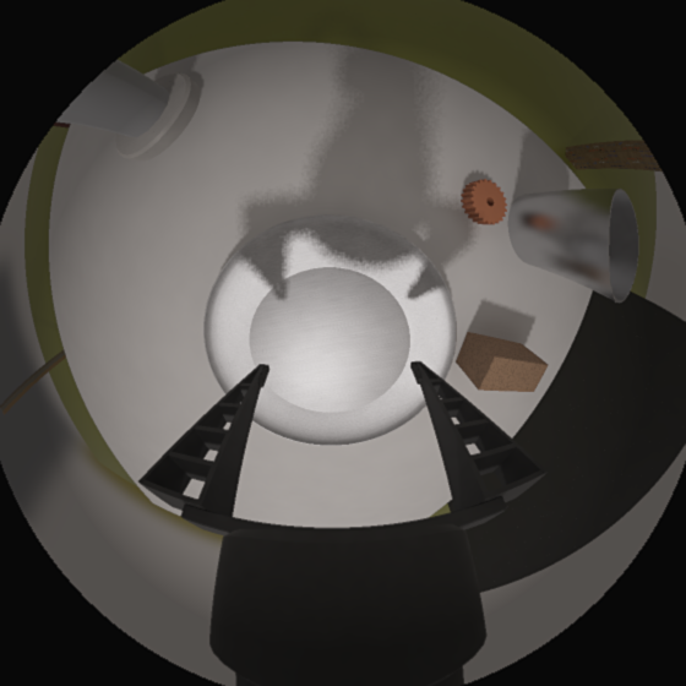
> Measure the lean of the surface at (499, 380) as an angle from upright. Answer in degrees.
~90°
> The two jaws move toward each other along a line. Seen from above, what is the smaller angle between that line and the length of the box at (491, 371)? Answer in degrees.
~10°
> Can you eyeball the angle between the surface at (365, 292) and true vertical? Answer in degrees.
~90°
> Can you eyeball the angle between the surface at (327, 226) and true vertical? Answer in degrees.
~63°
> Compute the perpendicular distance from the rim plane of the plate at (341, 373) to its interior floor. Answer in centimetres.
~1.4 centimetres
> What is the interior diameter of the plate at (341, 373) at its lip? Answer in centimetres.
~20.4 centimetres
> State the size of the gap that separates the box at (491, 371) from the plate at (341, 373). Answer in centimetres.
~1.4 centimetres
